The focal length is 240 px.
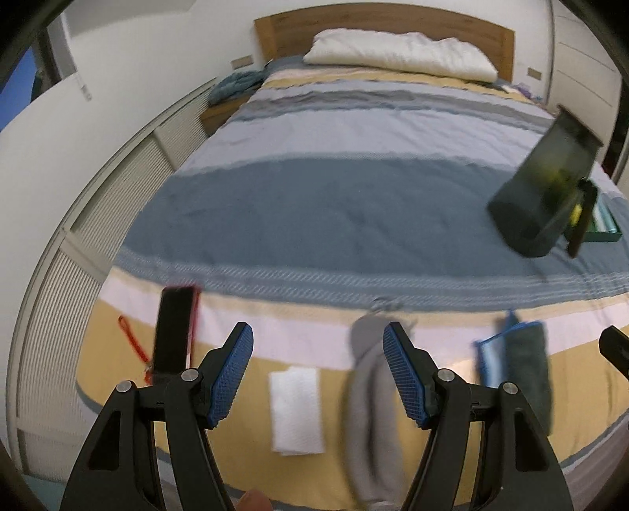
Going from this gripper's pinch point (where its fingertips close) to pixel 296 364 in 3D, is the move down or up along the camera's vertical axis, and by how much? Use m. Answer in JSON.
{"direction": "down", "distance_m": 0.067}

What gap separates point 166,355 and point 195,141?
60.76 inches

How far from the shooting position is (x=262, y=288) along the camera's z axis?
0.302m

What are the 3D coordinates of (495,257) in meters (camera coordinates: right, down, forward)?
(0.247, -0.015, 0.271)

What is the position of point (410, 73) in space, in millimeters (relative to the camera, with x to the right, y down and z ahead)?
(471, -976, 864)

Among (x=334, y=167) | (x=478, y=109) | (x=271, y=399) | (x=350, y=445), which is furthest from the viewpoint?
(x=478, y=109)

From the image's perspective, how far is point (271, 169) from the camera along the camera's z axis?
45.5 cm

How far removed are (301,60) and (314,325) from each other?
1390mm

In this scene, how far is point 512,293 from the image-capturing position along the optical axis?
238 mm

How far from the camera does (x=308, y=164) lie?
0.443 metres

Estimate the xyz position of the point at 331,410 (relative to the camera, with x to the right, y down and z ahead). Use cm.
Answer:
(1.5, 14.0, 21.2)

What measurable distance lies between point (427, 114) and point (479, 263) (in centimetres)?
51.3

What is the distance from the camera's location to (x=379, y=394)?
201mm

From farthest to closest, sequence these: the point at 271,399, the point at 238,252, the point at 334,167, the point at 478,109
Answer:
the point at 478,109 → the point at 334,167 → the point at 238,252 → the point at 271,399

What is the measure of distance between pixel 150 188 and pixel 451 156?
1336 mm

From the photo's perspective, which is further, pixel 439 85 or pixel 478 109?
pixel 439 85

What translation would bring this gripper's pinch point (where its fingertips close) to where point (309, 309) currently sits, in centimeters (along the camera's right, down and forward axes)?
(-0.7, 1.2, 14.7)

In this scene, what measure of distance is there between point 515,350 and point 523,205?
0.191 m

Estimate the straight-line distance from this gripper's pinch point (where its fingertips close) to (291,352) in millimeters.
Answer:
137

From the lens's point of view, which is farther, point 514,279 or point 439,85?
point 439,85

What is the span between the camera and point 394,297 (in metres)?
0.270

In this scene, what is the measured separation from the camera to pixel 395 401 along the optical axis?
202mm

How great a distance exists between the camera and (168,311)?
0.301 metres

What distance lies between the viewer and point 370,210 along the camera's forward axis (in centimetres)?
35.1

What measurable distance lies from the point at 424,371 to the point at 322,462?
186mm

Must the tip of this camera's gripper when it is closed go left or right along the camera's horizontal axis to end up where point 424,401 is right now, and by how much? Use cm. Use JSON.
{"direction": "right", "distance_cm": 3.6}

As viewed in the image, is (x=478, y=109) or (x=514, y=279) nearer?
(x=514, y=279)
